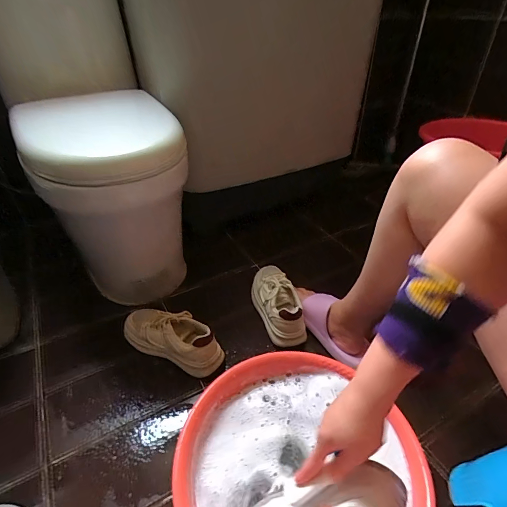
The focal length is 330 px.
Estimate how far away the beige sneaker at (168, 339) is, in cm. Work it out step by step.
Opposite edges: (128, 315), (223, 359)
Actual size parallel to the image plane ≈ 23.8 cm
Size in pixels = sqrt((223 - 128)^2 + (359 - 315)^2) = 105 px
Distance from the camera = focal length * actual size / size in pixels = 330 * 23.8 / 105 = 74.8 cm
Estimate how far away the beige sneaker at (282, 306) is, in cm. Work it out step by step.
Opposite edges: (260, 268), (298, 345)
Actual size parallel to the image plane ≈ 21.5 cm
Size in pixels = sqrt((298 - 260)^2 + (345 - 268)^2) = 86 px
Distance from the camera = focal length * actual size / size in pixels = 330 * 21.5 / 86 = 82.5 cm
